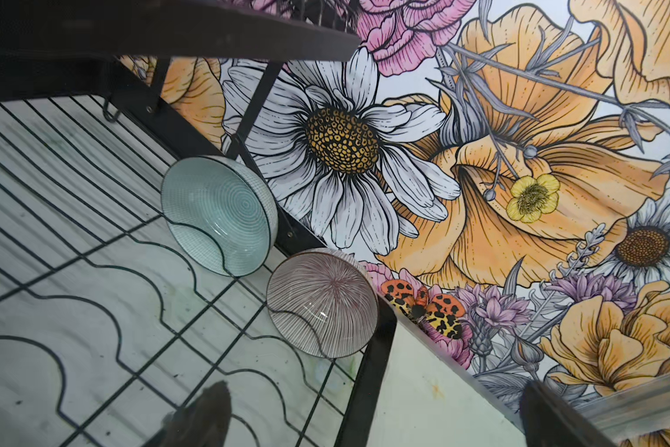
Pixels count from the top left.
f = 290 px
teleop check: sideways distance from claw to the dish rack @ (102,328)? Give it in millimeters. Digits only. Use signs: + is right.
-194
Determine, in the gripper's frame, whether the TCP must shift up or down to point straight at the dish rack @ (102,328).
down
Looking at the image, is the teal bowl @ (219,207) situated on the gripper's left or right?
left
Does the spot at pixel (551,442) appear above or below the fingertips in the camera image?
below
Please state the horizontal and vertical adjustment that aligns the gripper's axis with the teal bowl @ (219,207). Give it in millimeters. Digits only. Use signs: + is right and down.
(-157, 29)
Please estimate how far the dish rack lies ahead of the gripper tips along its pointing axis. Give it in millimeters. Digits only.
99
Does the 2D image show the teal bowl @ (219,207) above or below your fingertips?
above
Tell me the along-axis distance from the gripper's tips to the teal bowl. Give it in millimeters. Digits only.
219
